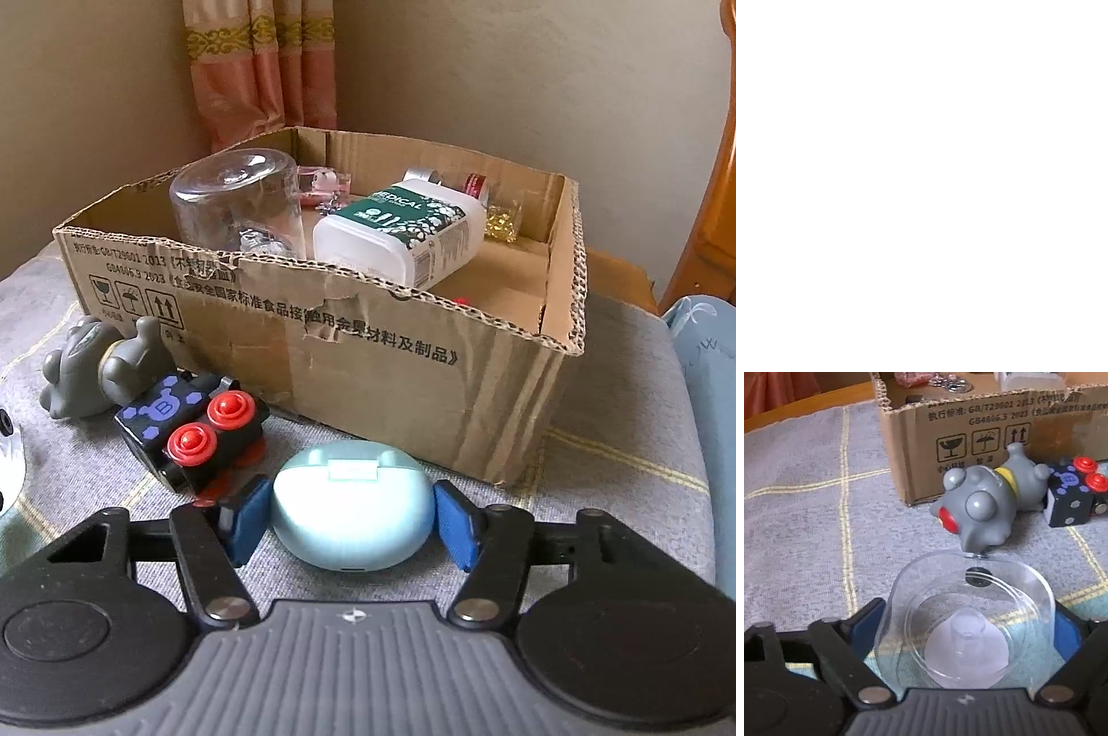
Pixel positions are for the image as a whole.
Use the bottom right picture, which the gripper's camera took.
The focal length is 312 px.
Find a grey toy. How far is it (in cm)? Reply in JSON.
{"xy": [986, 500], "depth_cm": 17.6}
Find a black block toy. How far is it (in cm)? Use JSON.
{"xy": [1073, 496], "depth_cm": 19.4}
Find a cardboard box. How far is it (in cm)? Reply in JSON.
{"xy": [1011, 429], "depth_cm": 20.2}
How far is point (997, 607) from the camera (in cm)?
14.7
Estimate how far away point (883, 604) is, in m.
0.130
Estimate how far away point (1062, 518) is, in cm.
20.6
